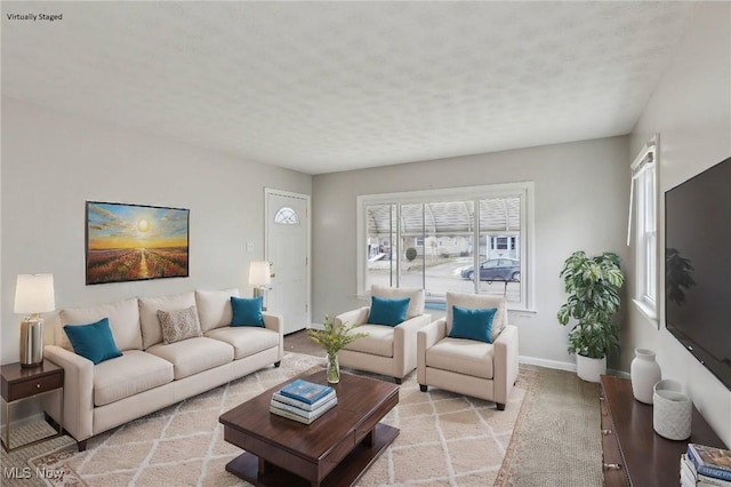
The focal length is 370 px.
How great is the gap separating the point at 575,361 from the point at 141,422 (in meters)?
4.46

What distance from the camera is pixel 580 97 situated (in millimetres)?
3035

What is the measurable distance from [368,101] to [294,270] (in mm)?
3485

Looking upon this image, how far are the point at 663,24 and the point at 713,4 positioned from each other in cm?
32

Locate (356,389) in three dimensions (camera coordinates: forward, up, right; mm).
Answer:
(2848, -1109, -65)

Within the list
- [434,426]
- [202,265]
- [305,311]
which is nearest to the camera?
[434,426]

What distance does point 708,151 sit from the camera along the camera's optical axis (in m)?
1.78

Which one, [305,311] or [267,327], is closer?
[267,327]

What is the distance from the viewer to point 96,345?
3041 mm

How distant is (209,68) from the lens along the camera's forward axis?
8.24 ft

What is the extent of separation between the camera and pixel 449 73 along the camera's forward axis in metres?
2.60

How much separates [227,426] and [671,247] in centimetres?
285

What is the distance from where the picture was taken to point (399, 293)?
4.67m

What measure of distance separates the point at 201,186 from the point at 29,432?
2775 millimetres

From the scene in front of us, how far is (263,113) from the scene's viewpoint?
11.1 ft

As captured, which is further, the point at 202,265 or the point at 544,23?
the point at 202,265

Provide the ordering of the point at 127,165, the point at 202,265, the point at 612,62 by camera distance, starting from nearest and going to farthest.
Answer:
1. the point at 612,62
2. the point at 127,165
3. the point at 202,265

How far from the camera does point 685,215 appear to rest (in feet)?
6.15

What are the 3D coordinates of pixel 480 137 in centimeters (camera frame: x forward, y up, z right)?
(414, 117, 127)

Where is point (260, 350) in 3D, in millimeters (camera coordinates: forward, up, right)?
(4102, -1171, -1146)

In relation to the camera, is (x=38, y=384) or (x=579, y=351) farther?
(x=579, y=351)

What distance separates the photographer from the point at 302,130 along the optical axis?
12.6 feet

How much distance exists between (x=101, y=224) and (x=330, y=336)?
254 cm
